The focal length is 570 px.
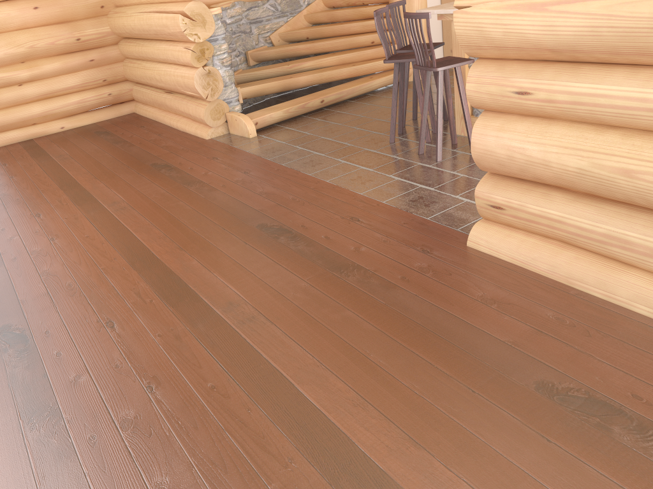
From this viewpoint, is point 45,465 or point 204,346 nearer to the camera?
point 45,465

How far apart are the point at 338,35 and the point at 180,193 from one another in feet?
14.6

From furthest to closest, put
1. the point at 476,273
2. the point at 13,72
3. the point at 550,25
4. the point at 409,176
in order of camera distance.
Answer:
the point at 13,72, the point at 409,176, the point at 476,273, the point at 550,25

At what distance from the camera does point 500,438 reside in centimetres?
230

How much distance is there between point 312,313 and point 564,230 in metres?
1.51

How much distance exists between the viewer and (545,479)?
6.89 feet

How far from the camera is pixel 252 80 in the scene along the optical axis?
8.14 meters

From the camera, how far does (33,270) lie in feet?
14.5

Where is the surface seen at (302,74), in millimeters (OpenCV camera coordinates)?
(-337, -2395, 7969)

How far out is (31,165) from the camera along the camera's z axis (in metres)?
7.40

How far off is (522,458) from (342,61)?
7.11 meters

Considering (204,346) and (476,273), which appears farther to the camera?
(476,273)

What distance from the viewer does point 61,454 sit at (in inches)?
102

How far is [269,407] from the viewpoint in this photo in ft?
8.71

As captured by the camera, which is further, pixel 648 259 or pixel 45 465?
pixel 648 259

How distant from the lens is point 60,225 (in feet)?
17.2

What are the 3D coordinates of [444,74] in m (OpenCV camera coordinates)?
(1.11, -1.59, 5.29)

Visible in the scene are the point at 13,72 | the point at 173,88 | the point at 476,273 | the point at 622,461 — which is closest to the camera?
the point at 622,461

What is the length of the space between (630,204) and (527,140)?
63 cm

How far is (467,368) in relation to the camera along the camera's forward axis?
270 centimetres

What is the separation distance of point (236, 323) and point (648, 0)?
102 inches

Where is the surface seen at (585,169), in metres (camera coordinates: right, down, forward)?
(1.32, -0.38, 2.90)

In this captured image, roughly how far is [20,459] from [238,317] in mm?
1310
